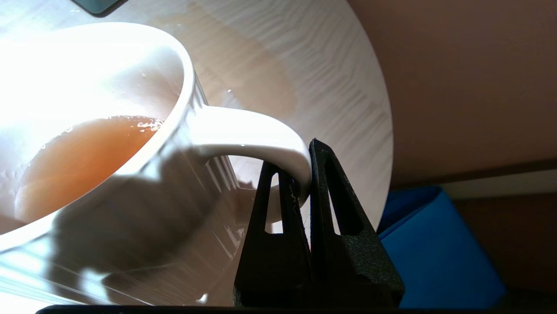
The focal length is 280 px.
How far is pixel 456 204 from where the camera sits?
2.003ft

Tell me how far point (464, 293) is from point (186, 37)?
662 millimetres

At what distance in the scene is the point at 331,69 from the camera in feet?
1.21

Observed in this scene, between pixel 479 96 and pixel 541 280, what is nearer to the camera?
pixel 479 96

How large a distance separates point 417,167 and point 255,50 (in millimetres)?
496

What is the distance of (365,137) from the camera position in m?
0.36

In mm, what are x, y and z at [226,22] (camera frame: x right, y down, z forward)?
(-62, -158, 324)

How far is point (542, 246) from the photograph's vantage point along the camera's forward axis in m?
0.50

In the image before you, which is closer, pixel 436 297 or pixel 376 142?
pixel 376 142

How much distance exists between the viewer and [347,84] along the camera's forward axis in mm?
370

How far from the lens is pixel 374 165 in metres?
0.35

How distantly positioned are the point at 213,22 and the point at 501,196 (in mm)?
584

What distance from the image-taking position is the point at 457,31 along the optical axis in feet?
1.27

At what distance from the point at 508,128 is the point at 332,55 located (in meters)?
0.33

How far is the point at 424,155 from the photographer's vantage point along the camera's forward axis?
1.991ft

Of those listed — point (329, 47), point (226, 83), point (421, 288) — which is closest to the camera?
point (226, 83)

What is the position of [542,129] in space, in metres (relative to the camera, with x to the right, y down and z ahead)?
(0.401, -0.044, 0.421)
